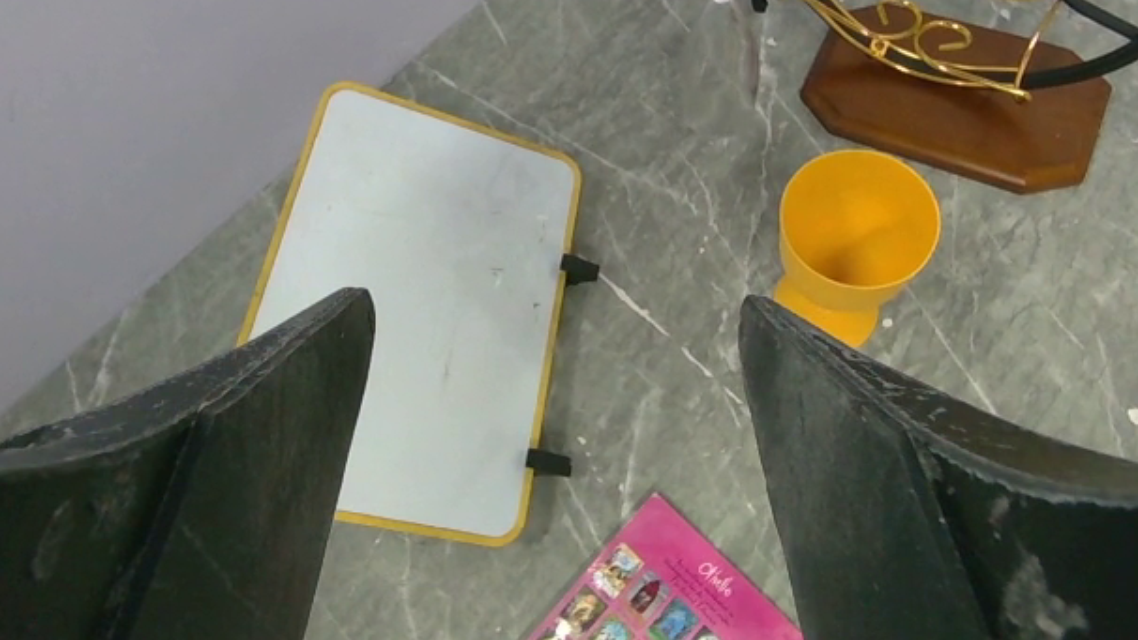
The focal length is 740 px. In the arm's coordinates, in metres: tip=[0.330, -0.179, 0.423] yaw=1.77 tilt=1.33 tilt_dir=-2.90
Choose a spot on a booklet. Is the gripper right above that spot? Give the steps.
Booklet: at (658, 597)
Spot straight below the gripper: (677, 501)
Offset right in the image ≈ -0.016 m
Offset up in the image ≈ -0.060 m
Image right, in the arm's axes = (cos(yaw), sin(yaw)) = (cos(1.77), sin(1.77)) = (-0.198, 0.980)
Image up, in the arm's axes = (-sin(yaw), cos(yaw)) = (-0.980, -0.198)
Move = offset right × image right + offset up × image up = -0.016 × (-0.198, 0.980) + (-0.060) × (-0.980, -0.198) = (0.062, -0.004) m
New position = tip + move = (0.330, -0.179) + (0.062, -0.004) = (0.392, -0.183) m
Length of the move = √(0.062² + (-0.004)²) = 0.062 m
Lined up (within 0.02 m)? 0.062 ≥ 0.02, so no
